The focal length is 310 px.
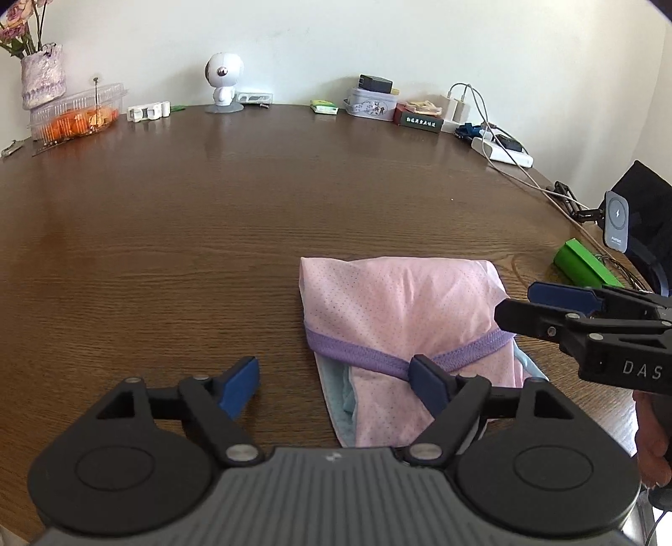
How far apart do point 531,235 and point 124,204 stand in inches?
19.11

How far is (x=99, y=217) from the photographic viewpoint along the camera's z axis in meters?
0.252

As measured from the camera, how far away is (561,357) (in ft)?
0.676

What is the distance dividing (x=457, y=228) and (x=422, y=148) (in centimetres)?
26.8

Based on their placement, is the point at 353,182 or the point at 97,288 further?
the point at 353,182

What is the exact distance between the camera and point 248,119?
1.688 ft

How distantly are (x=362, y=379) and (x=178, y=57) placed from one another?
2.523 ft

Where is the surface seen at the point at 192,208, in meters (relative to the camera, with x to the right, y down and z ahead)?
(-0.139, -0.074, 0.278)

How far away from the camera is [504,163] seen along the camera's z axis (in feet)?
1.887

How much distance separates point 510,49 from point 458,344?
0.861 metres

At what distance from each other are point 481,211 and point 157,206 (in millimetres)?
378

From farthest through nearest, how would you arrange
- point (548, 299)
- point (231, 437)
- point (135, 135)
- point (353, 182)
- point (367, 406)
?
1. point (135, 135)
2. point (353, 182)
3. point (548, 299)
4. point (367, 406)
5. point (231, 437)

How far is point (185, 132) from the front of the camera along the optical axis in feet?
1.463

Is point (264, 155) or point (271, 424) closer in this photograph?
point (271, 424)

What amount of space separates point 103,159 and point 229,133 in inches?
8.34

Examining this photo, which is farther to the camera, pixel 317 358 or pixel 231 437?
pixel 317 358

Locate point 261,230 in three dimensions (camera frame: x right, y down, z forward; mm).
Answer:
(-63, -46, 264)

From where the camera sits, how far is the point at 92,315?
0.172 m

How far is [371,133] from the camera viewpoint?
533mm

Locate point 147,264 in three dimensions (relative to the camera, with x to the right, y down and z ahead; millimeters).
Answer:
(-148, -15, 216)

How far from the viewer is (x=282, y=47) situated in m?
0.548

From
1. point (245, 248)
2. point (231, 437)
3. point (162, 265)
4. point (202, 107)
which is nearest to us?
point (231, 437)

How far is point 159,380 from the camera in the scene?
153mm
